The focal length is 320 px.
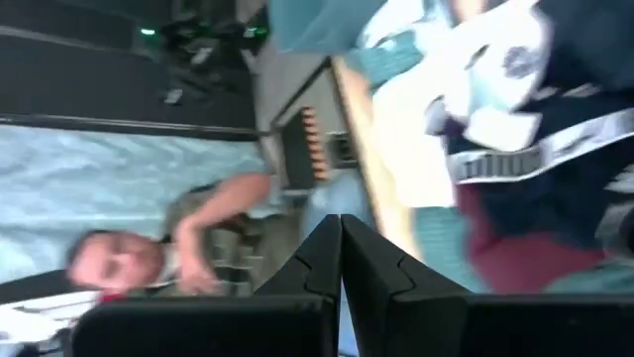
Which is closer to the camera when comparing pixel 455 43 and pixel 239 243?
pixel 455 43

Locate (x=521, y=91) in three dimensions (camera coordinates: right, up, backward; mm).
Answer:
(196, 81, -303)

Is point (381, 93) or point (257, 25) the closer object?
point (381, 93)

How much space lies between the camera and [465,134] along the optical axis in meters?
0.318

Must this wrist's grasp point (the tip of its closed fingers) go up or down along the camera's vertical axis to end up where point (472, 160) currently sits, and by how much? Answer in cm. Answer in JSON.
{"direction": "up", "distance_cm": 3.5}

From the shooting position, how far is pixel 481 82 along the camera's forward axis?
1.123 feet

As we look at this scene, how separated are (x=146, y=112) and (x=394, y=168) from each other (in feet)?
3.774

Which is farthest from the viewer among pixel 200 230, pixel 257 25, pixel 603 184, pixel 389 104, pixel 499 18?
pixel 257 25

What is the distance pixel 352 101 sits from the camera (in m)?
0.560

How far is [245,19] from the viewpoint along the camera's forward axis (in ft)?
2.571

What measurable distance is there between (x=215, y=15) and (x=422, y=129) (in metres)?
0.612

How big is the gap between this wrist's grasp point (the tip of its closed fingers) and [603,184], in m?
0.278

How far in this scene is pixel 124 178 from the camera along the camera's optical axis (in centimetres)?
117.6

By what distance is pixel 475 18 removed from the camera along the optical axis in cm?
34.9

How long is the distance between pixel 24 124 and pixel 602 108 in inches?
58.86

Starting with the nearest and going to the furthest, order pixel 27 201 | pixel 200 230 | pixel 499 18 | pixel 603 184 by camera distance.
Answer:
pixel 603 184
pixel 499 18
pixel 200 230
pixel 27 201

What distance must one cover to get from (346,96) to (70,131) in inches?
43.28

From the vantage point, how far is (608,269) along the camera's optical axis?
10.79 inches

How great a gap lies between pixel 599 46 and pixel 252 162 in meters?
1.250

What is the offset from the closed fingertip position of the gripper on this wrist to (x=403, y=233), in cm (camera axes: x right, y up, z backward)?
(11.7, -6.3, -35.4)

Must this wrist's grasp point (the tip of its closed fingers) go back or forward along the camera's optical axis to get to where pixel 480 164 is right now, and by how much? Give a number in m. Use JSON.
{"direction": "forward", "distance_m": 0.190}

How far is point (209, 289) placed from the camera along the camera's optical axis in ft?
1.897

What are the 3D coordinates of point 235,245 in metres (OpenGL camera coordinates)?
(-0.165, -0.141, -0.666)

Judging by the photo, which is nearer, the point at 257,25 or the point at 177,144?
the point at 257,25

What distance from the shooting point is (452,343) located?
1.39 inches

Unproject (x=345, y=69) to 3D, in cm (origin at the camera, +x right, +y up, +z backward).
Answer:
(5.4, 19.2, -57.6)

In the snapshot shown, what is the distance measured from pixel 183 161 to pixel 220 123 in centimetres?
22.9
